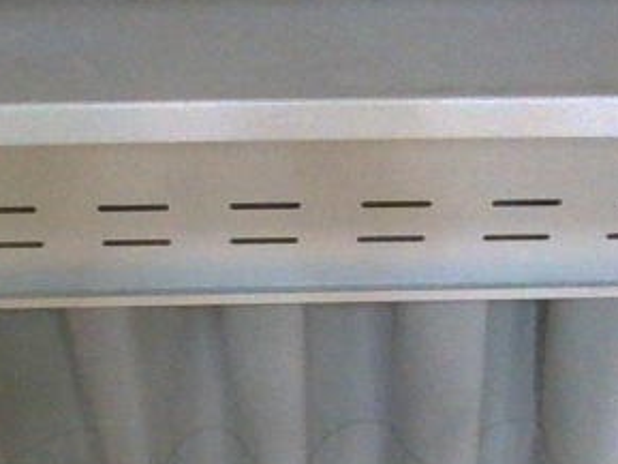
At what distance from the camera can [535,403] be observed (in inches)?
30.53

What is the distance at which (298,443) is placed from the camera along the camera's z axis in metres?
0.715

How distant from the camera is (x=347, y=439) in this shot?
30.49 inches

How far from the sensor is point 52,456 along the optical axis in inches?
29.13

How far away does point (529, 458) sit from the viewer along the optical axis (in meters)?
0.788

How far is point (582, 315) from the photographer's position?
2.250 ft

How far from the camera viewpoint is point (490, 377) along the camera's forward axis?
75.0 cm

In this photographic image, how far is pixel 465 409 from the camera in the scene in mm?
710

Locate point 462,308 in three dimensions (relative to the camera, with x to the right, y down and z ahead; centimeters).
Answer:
(11.7, 6.0, 66.9)

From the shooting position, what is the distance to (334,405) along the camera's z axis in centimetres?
75.8
